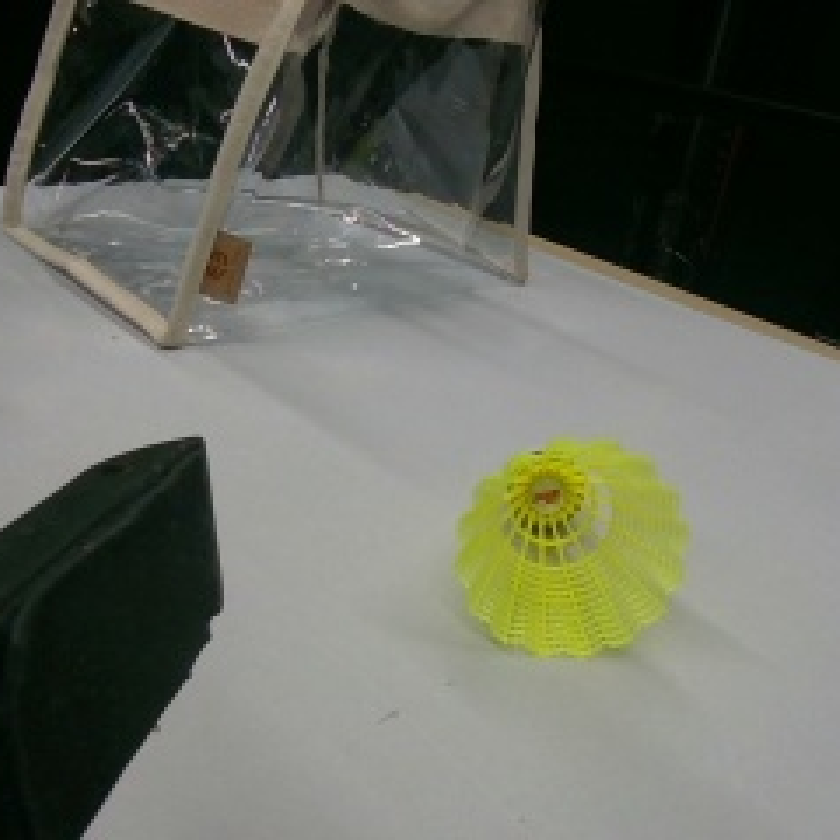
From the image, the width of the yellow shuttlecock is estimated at 2.6 in.
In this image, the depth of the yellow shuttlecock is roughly 9.9 in.
